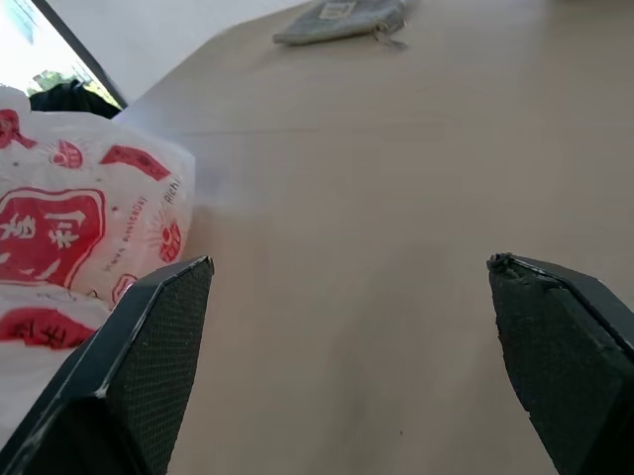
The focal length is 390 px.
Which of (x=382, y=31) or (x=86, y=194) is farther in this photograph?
(x=382, y=31)

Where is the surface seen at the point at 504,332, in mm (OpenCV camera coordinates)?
(46, 23, 92)

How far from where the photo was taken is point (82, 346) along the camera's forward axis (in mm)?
62

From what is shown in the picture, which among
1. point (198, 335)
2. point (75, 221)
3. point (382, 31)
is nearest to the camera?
point (198, 335)

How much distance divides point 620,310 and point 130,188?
253mm

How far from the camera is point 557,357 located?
70mm

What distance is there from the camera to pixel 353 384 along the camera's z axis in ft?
0.47

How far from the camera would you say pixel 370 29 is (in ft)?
1.32

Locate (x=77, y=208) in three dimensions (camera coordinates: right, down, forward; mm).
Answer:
(-138, -17, 229)

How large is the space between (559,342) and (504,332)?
2.2 cm

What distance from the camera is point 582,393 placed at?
0.209 ft

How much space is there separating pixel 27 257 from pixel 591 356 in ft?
0.82

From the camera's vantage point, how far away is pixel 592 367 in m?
0.06

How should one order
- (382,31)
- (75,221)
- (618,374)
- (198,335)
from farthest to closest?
(382,31)
(75,221)
(198,335)
(618,374)

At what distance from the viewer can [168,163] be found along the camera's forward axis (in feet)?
0.90

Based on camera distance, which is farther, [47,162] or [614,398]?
[47,162]

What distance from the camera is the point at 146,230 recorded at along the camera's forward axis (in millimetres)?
244

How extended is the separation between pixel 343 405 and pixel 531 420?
0.242 ft

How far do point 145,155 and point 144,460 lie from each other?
23.9 centimetres

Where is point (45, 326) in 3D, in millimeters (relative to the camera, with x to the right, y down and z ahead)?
(-130, 44, 189)

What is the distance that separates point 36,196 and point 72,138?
49mm

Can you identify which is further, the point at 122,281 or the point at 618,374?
the point at 122,281

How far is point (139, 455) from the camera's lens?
60 millimetres
